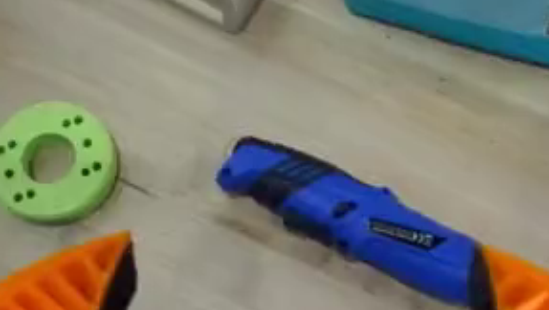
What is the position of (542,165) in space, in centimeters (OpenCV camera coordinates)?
(19.9, 0.8, 52.1)

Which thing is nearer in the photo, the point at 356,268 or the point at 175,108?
the point at 356,268

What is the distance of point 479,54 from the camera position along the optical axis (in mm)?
553

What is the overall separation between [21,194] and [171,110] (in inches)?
4.86

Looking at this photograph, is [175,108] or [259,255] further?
[175,108]

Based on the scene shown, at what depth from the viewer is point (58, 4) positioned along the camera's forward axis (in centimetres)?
56.0

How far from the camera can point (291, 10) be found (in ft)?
1.847

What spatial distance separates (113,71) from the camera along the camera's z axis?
0.541 m

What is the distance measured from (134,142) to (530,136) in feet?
0.972

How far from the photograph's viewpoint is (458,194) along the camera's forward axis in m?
0.512

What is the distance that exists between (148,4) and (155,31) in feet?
0.080

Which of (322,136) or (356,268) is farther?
(322,136)

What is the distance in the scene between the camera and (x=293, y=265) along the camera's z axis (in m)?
0.490

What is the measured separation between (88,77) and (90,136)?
61 mm

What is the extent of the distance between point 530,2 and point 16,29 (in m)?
0.385

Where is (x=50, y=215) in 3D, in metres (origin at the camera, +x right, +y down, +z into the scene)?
(-0.154, 0.042, 0.479)

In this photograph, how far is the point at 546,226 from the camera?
50.5cm

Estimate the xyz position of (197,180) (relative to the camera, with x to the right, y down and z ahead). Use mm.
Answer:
(-56, 19, 511)

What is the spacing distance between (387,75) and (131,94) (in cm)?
19.6

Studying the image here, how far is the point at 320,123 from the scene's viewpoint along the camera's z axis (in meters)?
0.529

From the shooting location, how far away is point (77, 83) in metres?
0.536
